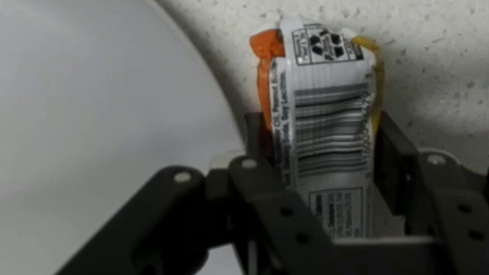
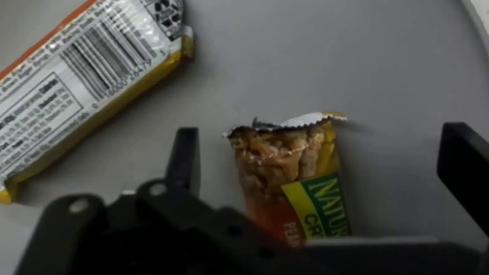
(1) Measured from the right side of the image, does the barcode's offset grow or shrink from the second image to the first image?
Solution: shrink
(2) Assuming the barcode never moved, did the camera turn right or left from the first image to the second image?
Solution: right
